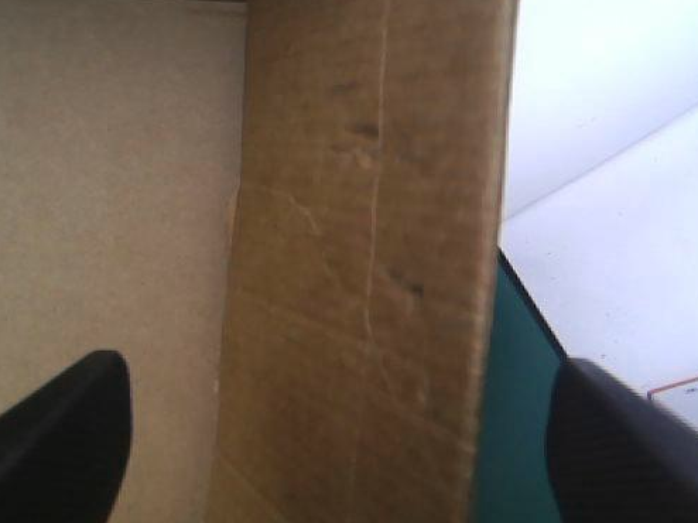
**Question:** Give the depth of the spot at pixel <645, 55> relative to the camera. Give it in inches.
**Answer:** ~8.6 in

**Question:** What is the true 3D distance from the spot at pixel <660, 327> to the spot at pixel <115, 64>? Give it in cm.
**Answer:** ~18.6 cm

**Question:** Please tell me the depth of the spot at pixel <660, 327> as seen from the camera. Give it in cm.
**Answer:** ~22.2 cm

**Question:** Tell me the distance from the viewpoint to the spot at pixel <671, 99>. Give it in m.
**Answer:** ~0.218 m

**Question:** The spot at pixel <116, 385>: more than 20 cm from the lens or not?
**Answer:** No

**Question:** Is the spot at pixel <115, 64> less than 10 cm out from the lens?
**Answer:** No

